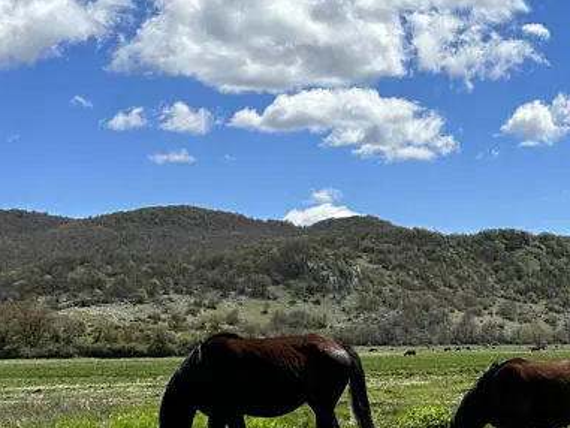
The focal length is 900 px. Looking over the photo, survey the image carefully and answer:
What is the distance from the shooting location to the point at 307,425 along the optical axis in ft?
103

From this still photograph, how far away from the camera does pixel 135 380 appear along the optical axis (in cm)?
5696

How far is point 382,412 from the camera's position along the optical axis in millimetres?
33731

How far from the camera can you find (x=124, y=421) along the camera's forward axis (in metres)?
28.7

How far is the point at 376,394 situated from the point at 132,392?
39.7ft

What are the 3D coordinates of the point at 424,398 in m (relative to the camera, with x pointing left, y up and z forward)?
(-6.16, -8.14, 39.35)

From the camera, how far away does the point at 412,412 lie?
31894 mm

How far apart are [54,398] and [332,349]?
92.6 ft

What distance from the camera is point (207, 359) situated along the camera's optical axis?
15.5 meters

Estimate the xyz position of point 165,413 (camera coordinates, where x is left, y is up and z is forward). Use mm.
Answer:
(1976, -3388, 15811)

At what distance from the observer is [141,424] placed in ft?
94.0

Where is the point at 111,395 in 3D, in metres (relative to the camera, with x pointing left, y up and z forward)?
(7.85, -8.39, 43.34)

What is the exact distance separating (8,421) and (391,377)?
2983 cm

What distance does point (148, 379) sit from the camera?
5882 cm

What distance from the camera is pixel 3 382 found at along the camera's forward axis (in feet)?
189

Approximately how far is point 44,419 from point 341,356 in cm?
1773
